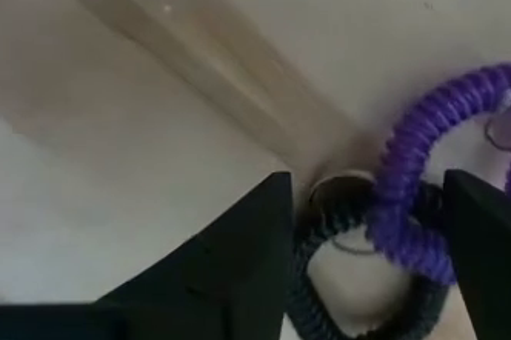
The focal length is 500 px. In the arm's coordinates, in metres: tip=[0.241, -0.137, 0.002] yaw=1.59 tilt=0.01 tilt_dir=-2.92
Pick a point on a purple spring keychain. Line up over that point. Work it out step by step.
Purple spring keychain: at (474, 131)
Going straight down, the gripper lands at: (375, 181)
Error right in the picture ~ 0.024 m
Error up in the picture ~ 0.009 m
Picture right, in the arm's axes = (cos(yaw), sin(yaw)) = (cos(1.59), sin(1.59)) = (-0.019, 1.000)
Picture up, in the arm's axes = (-sin(yaw), cos(yaw)) = (-1.000, -0.019)
Move = error right * picture right + error up * picture up = 0.024 * (-0.019, 1.000) + 0.009 * (-1.000, -0.019) = (-0.009, 0.024) m
New position = tip + move = (0.241, -0.137) + (-0.009, 0.024) = (0.232, -0.113) m
Length of the move = sqrt((-0.009)**2 + 0.024**2) = 0.026 m
Lined up before the move (within 0.02 m)? 0.026 >= 0.02, so no
